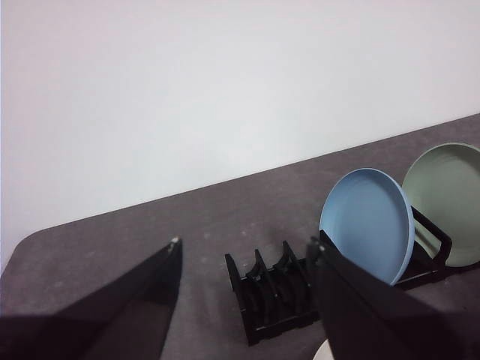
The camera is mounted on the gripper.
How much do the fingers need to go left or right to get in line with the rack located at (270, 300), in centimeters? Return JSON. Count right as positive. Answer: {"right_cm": 3.9}
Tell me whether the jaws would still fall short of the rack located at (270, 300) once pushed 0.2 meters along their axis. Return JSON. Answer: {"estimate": true}
